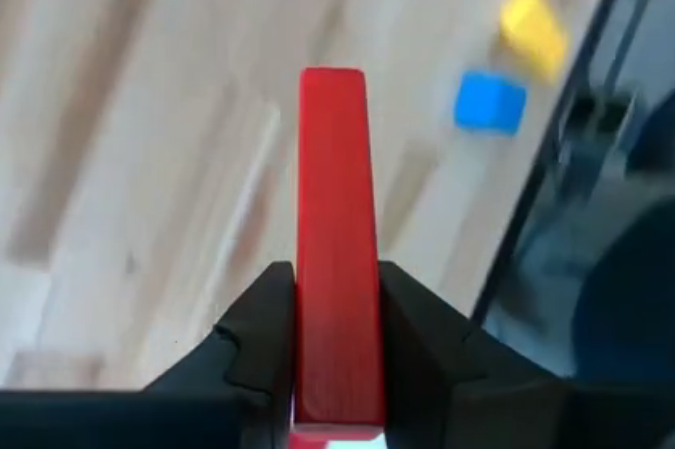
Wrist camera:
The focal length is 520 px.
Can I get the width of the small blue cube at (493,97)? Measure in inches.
1.7 inches.

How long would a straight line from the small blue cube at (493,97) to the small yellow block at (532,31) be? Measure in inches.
2.7 inches.

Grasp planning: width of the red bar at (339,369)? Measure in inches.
0.5 inches.

